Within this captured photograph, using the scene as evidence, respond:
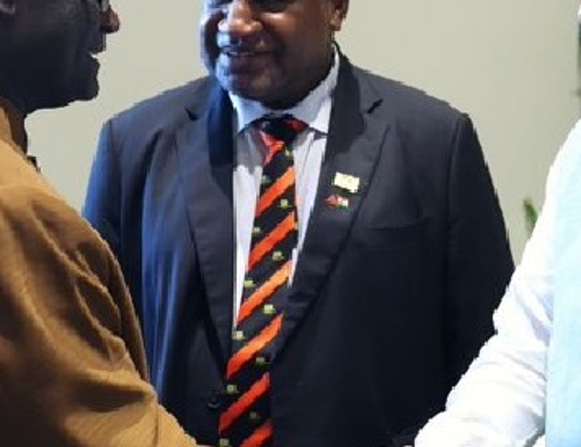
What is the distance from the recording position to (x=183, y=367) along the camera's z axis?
3.01 metres

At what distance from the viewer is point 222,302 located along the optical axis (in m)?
2.99

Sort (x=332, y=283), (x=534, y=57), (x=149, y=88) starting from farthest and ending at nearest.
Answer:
(x=534, y=57)
(x=149, y=88)
(x=332, y=283)

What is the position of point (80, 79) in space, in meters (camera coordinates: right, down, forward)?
(-0.27, -0.19, 2.20)

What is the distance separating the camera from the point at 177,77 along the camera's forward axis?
4754 millimetres

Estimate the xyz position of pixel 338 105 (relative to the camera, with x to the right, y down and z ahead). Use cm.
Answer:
(9, -22, 315)

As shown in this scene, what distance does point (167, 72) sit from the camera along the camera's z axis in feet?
15.5

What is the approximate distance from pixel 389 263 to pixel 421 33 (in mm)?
2923

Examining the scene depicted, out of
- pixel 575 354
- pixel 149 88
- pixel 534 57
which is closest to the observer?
pixel 575 354

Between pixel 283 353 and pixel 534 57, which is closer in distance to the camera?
pixel 283 353

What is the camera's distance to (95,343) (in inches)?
80.1

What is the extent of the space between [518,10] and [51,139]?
2589mm

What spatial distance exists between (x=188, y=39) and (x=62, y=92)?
2598 millimetres

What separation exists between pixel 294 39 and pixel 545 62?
3786 millimetres

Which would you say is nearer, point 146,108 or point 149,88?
point 146,108

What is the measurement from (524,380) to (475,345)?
342 millimetres

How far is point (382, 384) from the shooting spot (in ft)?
9.95

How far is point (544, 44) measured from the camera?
21.9 feet

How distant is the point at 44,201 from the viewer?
199 centimetres

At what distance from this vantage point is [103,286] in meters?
2.07

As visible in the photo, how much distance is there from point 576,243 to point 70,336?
3.00ft

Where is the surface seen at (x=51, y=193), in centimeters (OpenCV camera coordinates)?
(-28, -4, 202)

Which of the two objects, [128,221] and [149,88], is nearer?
[128,221]
